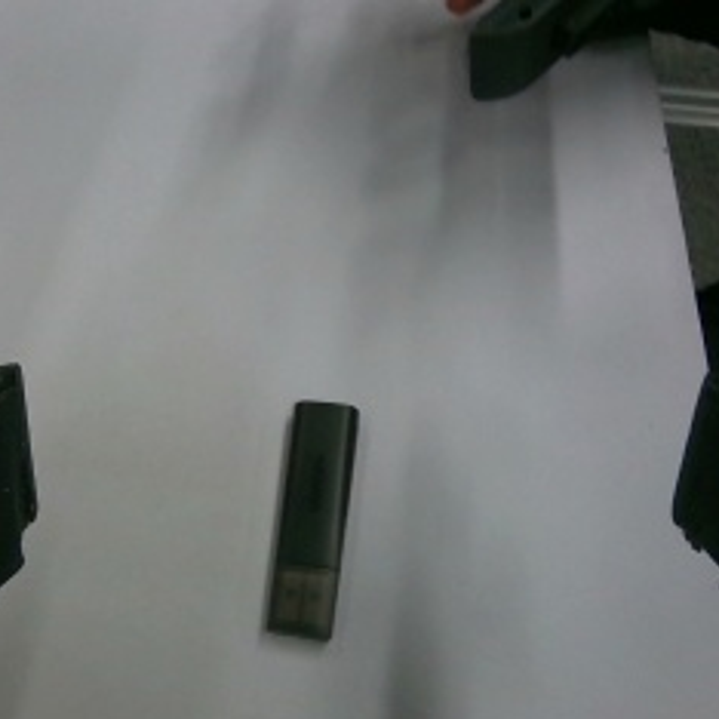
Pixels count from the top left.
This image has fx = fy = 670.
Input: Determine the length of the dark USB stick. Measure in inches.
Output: 2.4
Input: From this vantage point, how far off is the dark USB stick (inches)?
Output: 7.1
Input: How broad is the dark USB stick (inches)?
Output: 0.6
